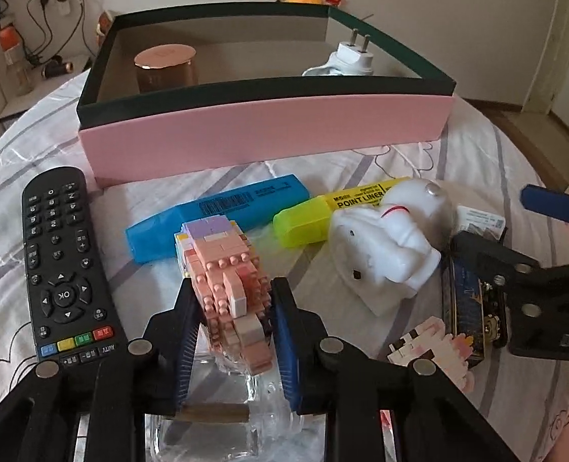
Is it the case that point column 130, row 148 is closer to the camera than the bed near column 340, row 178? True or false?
true
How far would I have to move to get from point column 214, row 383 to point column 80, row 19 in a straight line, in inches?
52.0
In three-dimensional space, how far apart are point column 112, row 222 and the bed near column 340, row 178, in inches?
5.6
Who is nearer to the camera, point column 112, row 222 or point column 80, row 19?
point column 112, row 222
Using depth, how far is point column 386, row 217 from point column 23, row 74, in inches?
45.9
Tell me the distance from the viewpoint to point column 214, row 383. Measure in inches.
4.5
